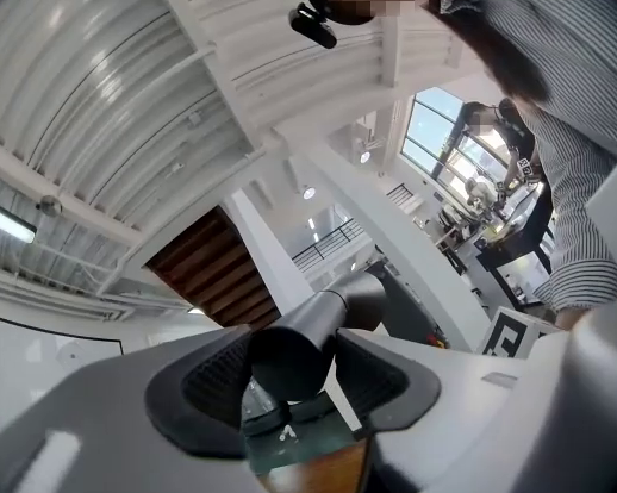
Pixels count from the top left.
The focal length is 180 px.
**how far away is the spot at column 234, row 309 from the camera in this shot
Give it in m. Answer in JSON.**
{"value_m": 2.708}

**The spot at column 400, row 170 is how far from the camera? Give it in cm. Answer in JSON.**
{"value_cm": 797.7}

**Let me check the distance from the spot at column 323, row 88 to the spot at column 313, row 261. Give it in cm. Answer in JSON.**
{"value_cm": 697.6}

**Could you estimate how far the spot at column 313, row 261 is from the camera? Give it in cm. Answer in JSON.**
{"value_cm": 813.3}

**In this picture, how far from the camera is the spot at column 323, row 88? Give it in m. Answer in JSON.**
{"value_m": 1.581}

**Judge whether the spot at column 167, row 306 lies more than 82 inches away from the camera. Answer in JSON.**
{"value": true}

